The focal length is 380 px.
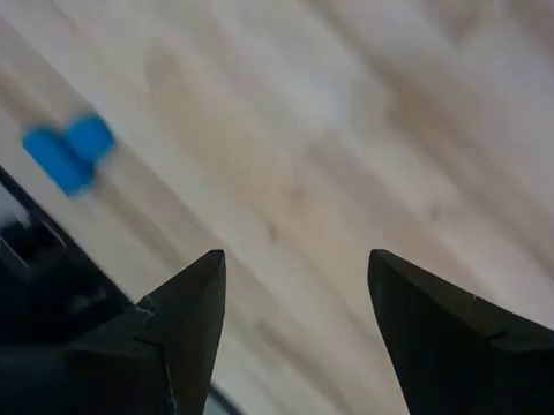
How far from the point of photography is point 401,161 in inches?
9.78

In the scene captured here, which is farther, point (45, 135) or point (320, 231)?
point (45, 135)

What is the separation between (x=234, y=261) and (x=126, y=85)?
0.561 feet

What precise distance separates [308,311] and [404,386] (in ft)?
0.767

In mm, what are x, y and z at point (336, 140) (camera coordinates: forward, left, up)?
(258, -41, 46)

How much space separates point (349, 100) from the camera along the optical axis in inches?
9.70

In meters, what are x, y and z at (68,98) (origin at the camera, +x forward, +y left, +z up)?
(0.327, 0.185, 0.097)

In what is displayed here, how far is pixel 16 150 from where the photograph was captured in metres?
0.376

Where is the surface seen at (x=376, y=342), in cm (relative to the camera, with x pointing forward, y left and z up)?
(30.4, -8.1, -10.9)

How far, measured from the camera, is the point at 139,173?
0.329 m

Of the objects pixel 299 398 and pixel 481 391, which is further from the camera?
pixel 299 398

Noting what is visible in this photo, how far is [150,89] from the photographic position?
0.296 meters

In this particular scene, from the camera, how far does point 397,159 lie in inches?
9.79

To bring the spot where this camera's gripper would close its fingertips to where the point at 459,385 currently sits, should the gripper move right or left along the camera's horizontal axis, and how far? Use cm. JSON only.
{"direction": "right", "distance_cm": 2.4}

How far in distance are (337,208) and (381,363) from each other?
0.457ft

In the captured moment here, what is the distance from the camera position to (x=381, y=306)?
98mm

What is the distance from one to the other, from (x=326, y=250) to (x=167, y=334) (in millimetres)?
238

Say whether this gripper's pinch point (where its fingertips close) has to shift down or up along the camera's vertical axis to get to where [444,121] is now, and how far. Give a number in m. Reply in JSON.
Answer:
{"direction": "up", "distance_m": 0.071}

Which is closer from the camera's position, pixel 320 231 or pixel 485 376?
pixel 485 376

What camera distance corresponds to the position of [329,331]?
31.6cm

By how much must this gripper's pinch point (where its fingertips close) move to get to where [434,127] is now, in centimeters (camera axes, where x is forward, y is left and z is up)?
(12.5, -8.9, 6.8)

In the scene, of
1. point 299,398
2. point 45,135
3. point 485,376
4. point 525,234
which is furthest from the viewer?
point 299,398

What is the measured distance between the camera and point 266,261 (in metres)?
0.314

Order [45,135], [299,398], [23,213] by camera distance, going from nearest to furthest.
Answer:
1. [45,135]
2. [299,398]
3. [23,213]

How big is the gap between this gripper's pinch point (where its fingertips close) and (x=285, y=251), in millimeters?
195

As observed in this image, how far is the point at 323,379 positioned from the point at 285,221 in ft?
0.505

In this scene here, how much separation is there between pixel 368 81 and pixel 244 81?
87 mm
